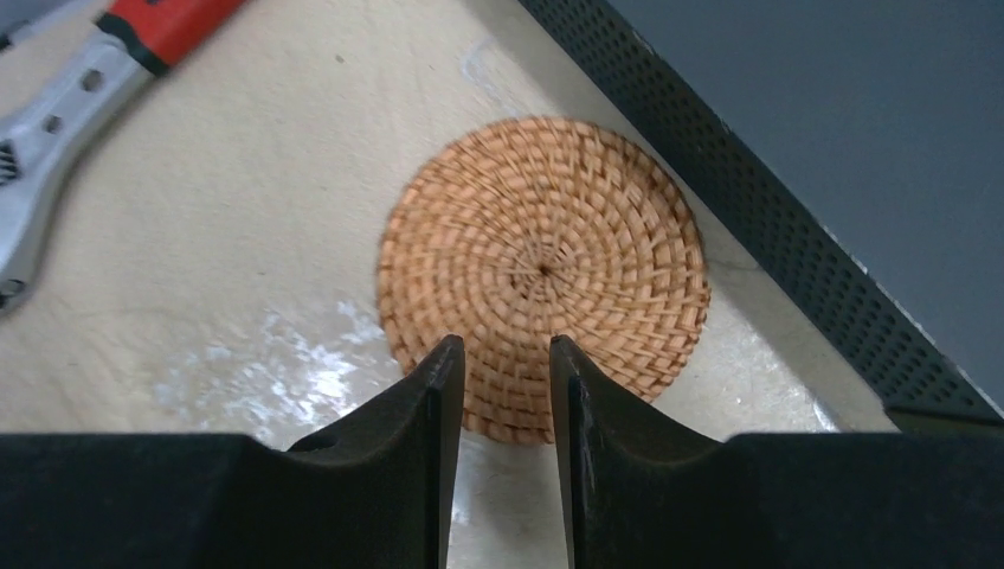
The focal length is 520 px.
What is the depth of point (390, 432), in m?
0.079
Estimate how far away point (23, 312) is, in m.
0.184
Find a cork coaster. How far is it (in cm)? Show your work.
Position in the image: (541, 242)
Opposite edges: (388, 337), (690, 213)
Apparent span = sqrt((690 - 388)^2 + (337 - 213)^2) = 326 px
Real span ≈ 10.6 cm
Depth = focal length * real span / apparent span = 520 * 10.6 / 326 = 16.9 cm
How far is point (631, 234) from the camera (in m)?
0.167
